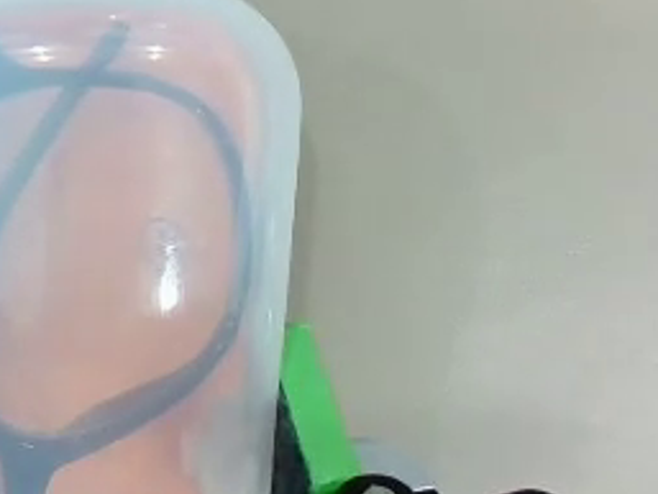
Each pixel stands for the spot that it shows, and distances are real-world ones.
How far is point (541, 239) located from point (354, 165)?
4.2 centimetres

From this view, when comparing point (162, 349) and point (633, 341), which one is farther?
point (633, 341)

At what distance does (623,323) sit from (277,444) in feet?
0.293

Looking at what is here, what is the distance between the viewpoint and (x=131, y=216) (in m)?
0.124

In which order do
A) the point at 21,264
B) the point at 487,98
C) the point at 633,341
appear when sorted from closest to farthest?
the point at 21,264 < the point at 487,98 < the point at 633,341

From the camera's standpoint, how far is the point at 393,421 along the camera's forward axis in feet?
0.601

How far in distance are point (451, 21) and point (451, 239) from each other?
0.132ft

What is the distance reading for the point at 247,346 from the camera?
0.133 meters

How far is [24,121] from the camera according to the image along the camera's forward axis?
11.7 centimetres

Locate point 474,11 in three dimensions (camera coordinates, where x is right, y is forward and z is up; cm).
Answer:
(2.6, 15.8, 4.0)

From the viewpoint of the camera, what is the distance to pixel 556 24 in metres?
0.163

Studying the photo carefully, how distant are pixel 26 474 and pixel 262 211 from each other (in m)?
0.052

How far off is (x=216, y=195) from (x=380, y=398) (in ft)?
0.230

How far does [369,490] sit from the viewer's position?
0.360 ft

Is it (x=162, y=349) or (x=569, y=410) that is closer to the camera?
(x=162, y=349)

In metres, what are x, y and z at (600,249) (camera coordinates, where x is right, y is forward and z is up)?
(0.055, 0.182, -0.001)

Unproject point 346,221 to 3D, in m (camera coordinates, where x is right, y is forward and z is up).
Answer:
(0.003, 0.165, 0.004)

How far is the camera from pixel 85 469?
0.130 meters

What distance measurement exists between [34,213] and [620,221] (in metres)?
0.115

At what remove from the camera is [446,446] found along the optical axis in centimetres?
18.9

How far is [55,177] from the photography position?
0.120 m

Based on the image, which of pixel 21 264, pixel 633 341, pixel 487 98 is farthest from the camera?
pixel 633 341

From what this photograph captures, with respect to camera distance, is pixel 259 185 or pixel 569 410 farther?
pixel 569 410
